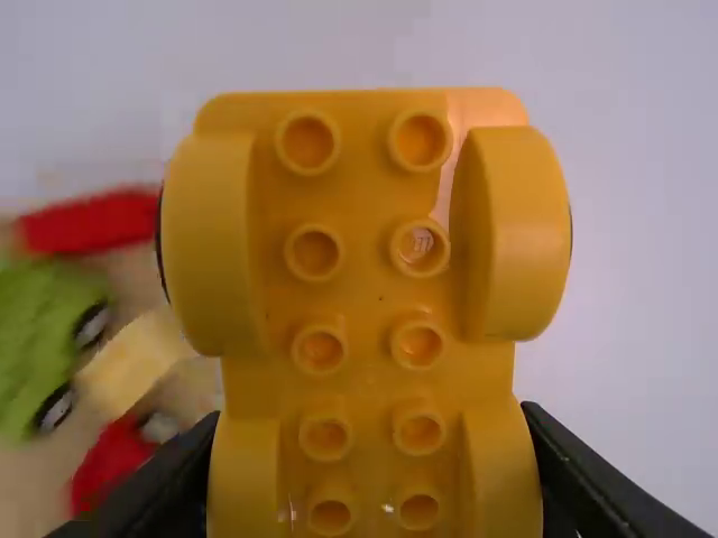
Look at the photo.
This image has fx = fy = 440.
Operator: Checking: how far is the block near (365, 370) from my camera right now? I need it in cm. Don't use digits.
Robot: Eight centimetres.
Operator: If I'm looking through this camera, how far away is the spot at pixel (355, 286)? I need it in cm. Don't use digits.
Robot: Seven centimetres.
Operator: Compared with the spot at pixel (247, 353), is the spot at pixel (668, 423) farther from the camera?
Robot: Yes.
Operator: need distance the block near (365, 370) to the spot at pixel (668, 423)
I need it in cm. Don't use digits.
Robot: Twenty-six centimetres.
